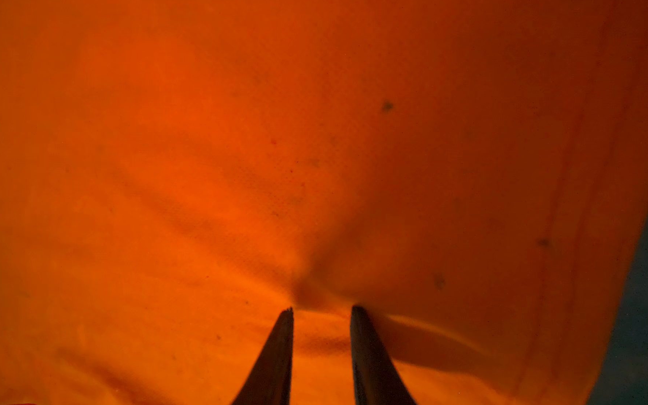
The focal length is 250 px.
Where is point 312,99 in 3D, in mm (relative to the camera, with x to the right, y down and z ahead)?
(-4, -30, 73)

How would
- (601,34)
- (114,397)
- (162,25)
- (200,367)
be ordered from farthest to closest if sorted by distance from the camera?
(114,397)
(200,367)
(162,25)
(601,34)

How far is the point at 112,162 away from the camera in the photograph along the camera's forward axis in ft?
0.339

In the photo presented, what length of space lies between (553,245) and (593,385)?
0.153 ft

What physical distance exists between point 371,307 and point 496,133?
0.217 ft

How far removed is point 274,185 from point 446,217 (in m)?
0.057

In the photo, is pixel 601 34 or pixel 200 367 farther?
pixel 200 367

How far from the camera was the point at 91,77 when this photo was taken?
90 mm

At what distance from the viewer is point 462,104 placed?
0.064 meters

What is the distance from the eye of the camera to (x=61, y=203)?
120mm

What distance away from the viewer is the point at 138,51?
8.1 centimetres

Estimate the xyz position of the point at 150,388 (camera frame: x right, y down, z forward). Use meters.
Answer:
(-0.108, 0.108, 0.157)

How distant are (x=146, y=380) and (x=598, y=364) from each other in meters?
0.215

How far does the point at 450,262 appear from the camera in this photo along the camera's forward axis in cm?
8.2

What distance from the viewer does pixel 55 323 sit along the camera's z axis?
0.160 metres

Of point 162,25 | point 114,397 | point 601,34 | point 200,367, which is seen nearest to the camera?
point 601,34

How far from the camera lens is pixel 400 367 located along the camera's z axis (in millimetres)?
100

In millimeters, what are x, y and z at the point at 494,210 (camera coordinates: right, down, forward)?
(50, 2, 73)

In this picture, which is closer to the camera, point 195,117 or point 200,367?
point 195,117

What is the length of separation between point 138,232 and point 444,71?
136 millimetres

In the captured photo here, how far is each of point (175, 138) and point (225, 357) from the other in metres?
0.103

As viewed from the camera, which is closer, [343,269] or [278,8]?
[278,8]

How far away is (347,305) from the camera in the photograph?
9.6cm
